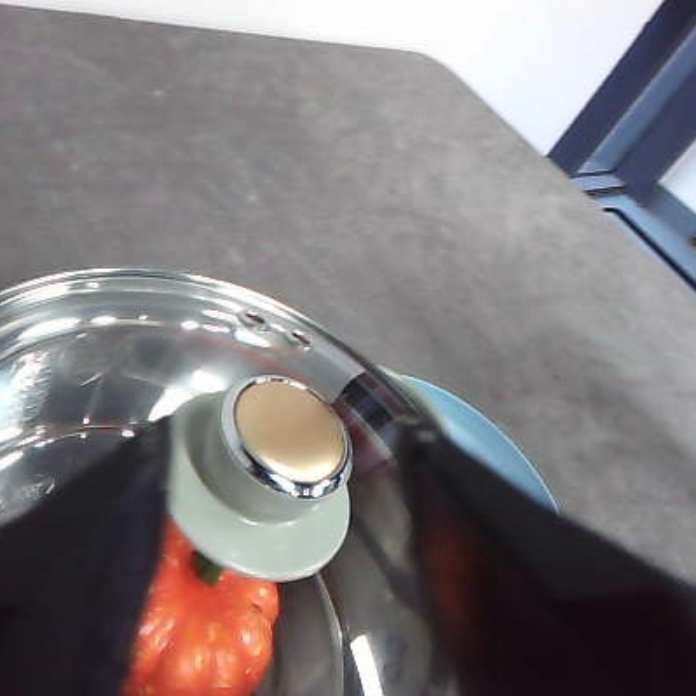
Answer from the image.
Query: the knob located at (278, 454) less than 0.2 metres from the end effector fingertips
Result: Yes.
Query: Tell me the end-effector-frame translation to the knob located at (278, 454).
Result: Left 0.003 metres, down 0.061 metres and forward 0.089 metres.
